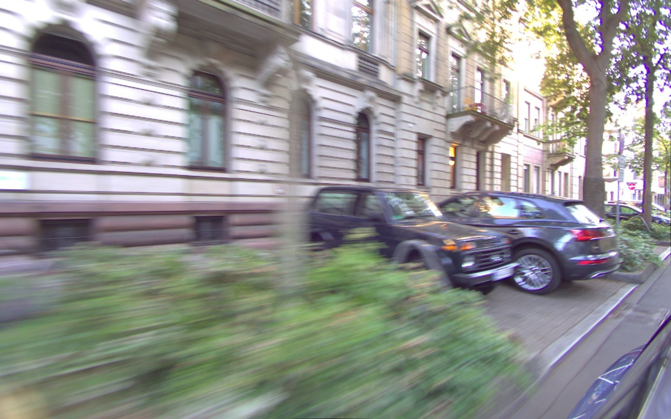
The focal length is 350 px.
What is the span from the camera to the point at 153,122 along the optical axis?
6.91m

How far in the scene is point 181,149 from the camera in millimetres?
7218

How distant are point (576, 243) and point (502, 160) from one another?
14629 mm

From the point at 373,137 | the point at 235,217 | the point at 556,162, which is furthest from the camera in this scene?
the point at 556,162

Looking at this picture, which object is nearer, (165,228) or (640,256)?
(165,228)

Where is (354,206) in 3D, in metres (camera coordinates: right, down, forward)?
(0.39, 0.02, 5.83)

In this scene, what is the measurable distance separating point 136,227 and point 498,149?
1617 cm

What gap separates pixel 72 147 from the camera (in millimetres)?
6524

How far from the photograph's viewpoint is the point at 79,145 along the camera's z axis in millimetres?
6569

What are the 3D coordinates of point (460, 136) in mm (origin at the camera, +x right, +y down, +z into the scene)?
(5519, -2831, 14843)

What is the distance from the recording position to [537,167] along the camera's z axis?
21437mm

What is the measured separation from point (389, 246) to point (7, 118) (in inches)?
249

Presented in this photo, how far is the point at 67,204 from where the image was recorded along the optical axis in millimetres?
5987

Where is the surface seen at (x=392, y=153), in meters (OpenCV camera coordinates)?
(2.11, -1.72, 11.90)

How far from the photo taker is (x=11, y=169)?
555cm

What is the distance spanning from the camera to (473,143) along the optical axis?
616 inches

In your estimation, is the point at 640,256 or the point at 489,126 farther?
the point at 489,126

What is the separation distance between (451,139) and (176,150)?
10.8 meters

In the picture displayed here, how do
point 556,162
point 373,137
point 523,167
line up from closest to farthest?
point 373,137, point 523,167, point 556,162

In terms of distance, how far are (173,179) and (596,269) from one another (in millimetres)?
7632

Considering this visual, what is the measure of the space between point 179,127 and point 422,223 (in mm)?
5342

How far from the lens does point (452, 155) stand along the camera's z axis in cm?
1510

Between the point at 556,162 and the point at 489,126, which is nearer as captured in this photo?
the point at 489,126
